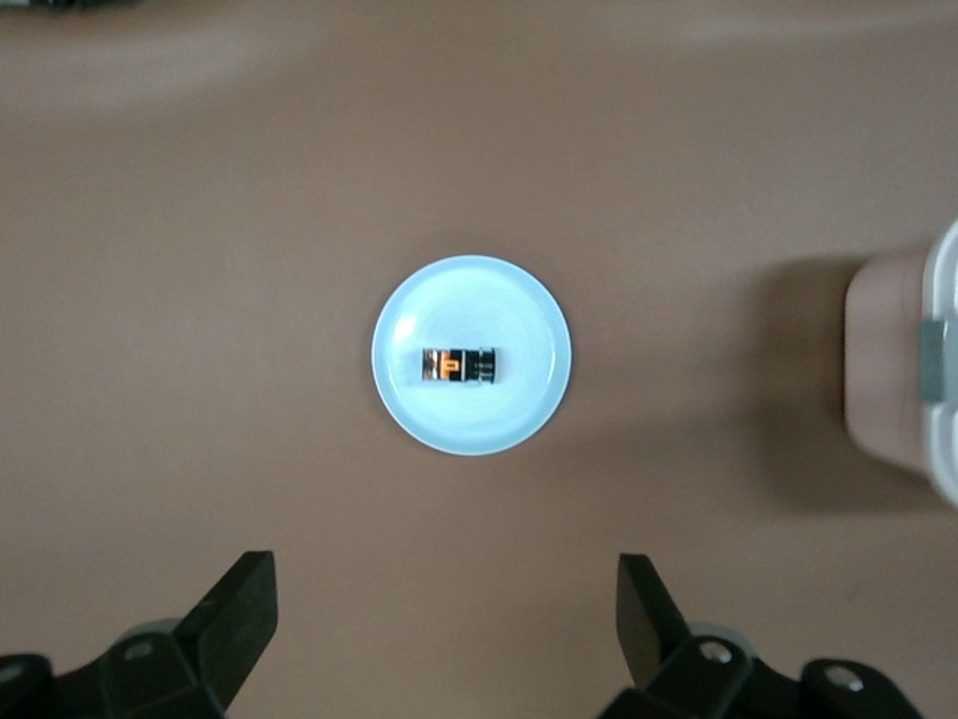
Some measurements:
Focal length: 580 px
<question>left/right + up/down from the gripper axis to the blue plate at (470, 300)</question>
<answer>3 mm left / 90 mm up</answer>
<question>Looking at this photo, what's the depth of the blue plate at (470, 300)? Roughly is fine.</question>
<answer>about 551 mm</answer>
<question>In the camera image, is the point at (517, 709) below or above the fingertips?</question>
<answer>below</answer>
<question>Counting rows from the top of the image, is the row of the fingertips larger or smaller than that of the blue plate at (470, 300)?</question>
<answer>larger</answer>
